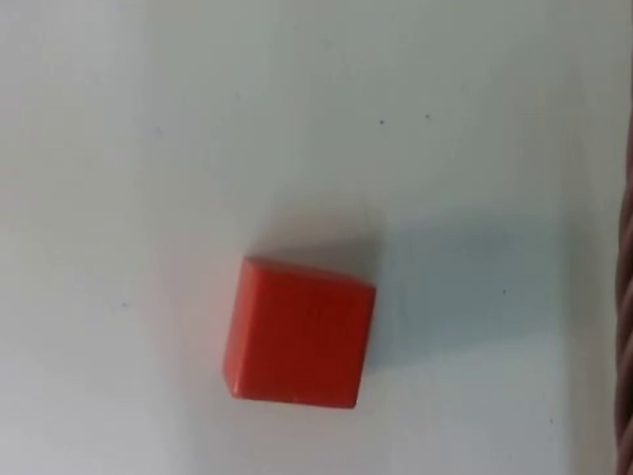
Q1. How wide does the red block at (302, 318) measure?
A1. Roughly 0.032 m.

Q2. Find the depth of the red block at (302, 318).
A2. Roughly 0.186 m.

